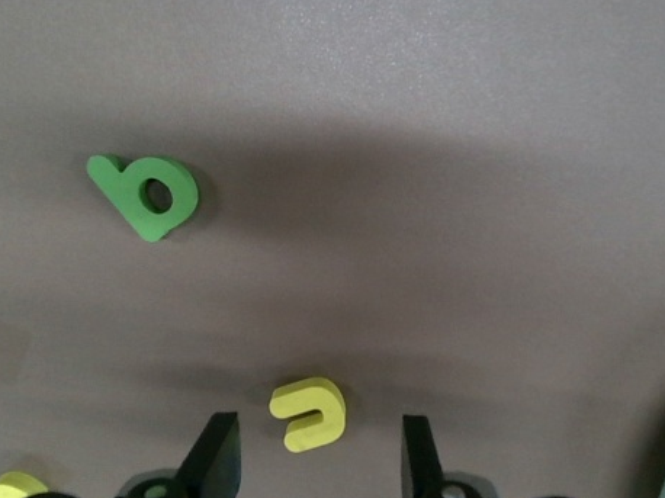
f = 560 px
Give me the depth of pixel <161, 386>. 8.1 in
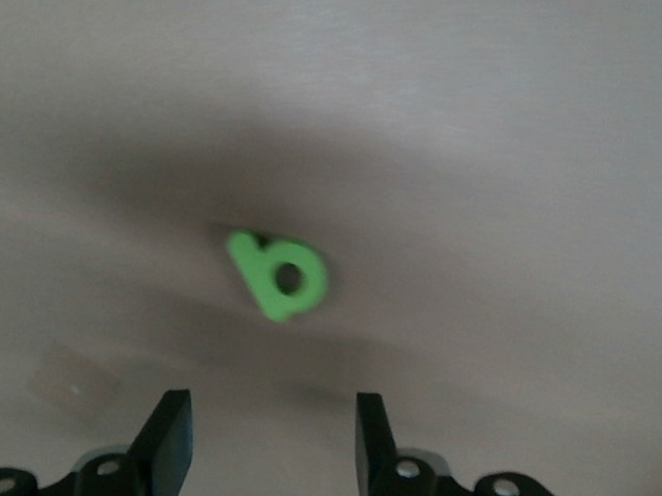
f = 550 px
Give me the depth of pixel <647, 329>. 7.8 in
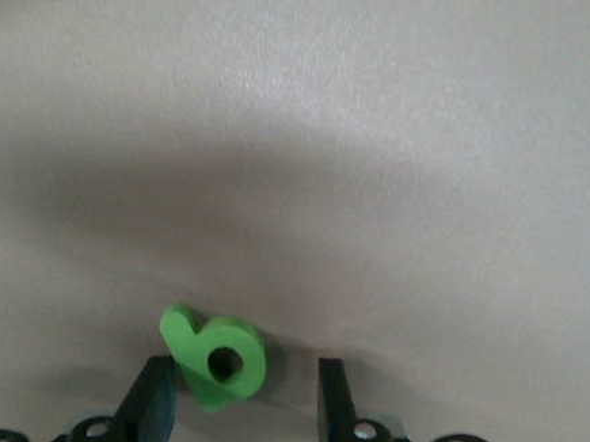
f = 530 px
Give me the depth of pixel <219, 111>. 5.9 in
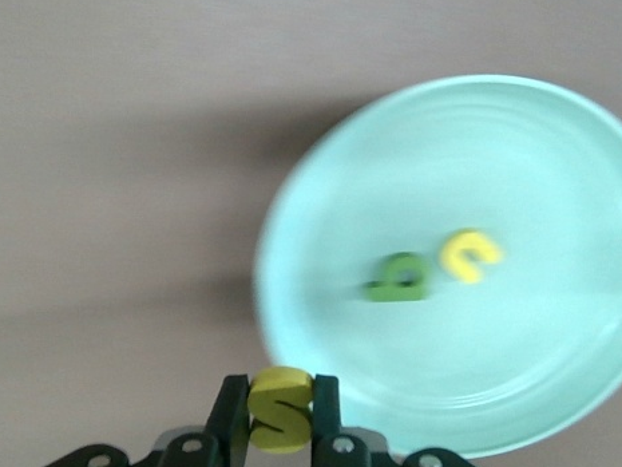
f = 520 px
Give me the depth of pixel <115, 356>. 11.0 in
